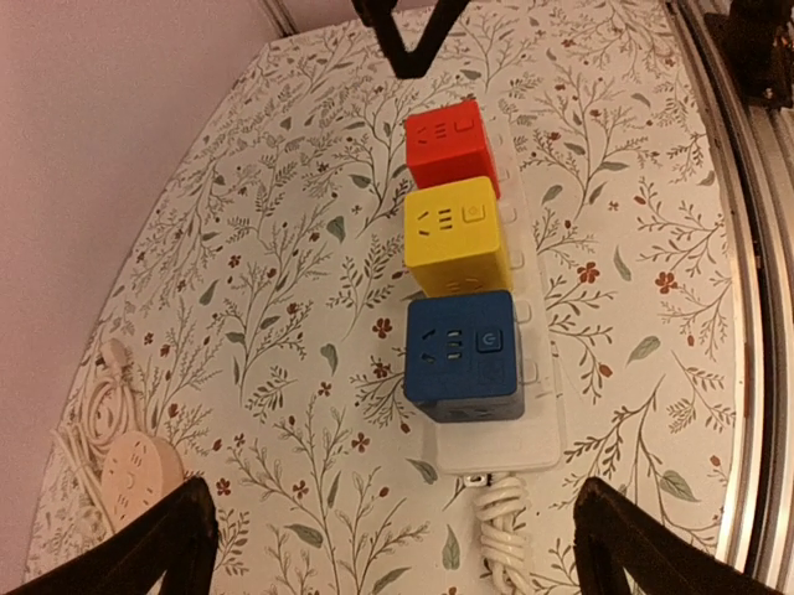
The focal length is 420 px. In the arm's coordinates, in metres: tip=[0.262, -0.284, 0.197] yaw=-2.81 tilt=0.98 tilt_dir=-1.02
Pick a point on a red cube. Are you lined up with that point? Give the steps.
Red cube: at (448, 148)
Where the gripper would land, going straight down: (478, 506)
Error right in the picture ~ 0.007 m, after correcting for the viewing angle (in raw pixels, the point is left of the landing spot)
Error up in the picture ~ 0.227 m
Picture right, in the arm's axes = (cos(yaw), sin(yaw)) = (cos(-2.81), sin(-2.81)) = (-0.946, -0.326)
Picture up, in the arm's axes = (-sin(yaw), cos(yaw)) = (0.326, -0.946)
Move = error right * picture right + error up * picture up = 0.007 * (-0.946, -0.326) + 0.227 * (0.326, -0.946) = (0.067, -0.217) m
Goal = tip + move = (0.262, -0.284) + (0.067, -0.217) = (0.329, -0.501) m
Distance to move = sqrt(0.067**2 + (-0.217)**2) = 0.227 m
Lined up (within 0.02 m)? 0.227 >= 0.02, so no
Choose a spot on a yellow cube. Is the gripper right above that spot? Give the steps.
Yellow cube: at (455, 247)
Where the gripper would land, going straight down: (478, 506)
Error right in the picture ~ 0.005 m, after correcting for the viewing angle (in raw pixels, the point is left of the landing spot)
Error up in the picture ~ 0.142 m
Picture right, in the arm's axes = (cos(yaw), sin(yaw)) = (cos(-2.81), sin(-2.81)) = (-0.946, -0.326)
Picture up, in the arm's axes = (-sin(yaw), cos(yaw)) = (0.326, -0.946)
Move = error right * picture right + error up * picture up = 0.005 * (-0.946, -0.326) + 0.142 * (0.326, -0.946) = (0.042, -0.136) m
Goal = tip + move = (0.262, -0.284) + (0.042, -0.136) = (0.304, -0.420) m
Distance to move = sqrt(0.042**2 + (-0.136)**2) = 0.142 m
Lined up (within 0.02 m)? 0.142 >= 0.02, so no
